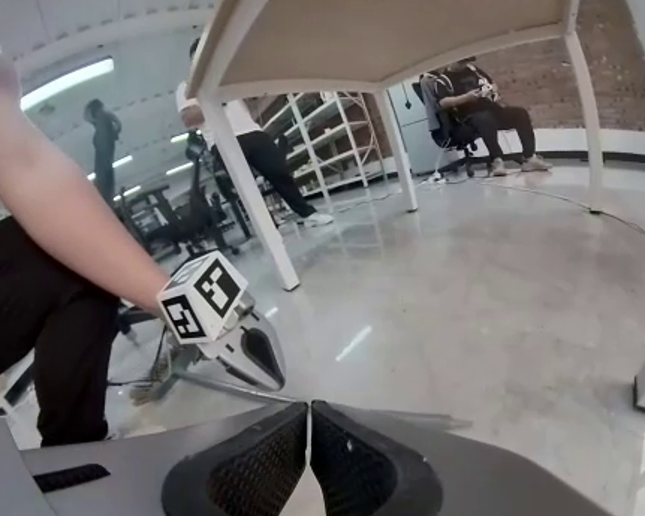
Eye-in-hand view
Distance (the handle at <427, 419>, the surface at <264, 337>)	9.9 in
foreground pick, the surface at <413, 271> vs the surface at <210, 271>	the surface at <210, 271>
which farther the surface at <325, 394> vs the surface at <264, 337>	the surface at <325, 394>
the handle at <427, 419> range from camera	9.5 in
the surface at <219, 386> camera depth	16.4 in
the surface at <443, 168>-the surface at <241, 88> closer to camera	the surface at <241, 88>
